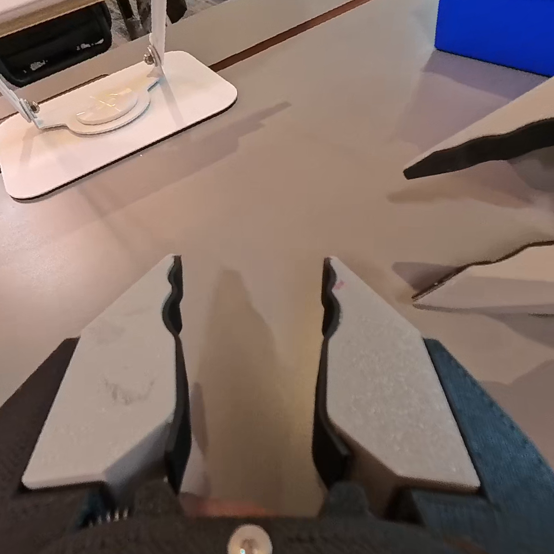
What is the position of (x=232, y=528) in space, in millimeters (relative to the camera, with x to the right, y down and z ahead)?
(-7, 36, 50)

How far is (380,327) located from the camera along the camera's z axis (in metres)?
0.098

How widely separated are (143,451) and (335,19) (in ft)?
1.641

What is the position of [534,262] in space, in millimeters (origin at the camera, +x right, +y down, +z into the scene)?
(85, -4, 129)

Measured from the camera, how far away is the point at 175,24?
496 millimetres

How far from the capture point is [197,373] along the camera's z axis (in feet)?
0.615

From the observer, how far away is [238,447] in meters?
0.163

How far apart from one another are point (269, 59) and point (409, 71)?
0.469 ft

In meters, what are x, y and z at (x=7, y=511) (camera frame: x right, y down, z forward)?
(-0.042, 0.037, 0.053)

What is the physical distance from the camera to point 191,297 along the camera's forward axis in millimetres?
219

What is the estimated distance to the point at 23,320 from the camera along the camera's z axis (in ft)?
0.728

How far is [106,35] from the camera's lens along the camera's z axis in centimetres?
156.9

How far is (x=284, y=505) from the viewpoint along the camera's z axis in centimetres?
14.8

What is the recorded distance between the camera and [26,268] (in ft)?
0.823
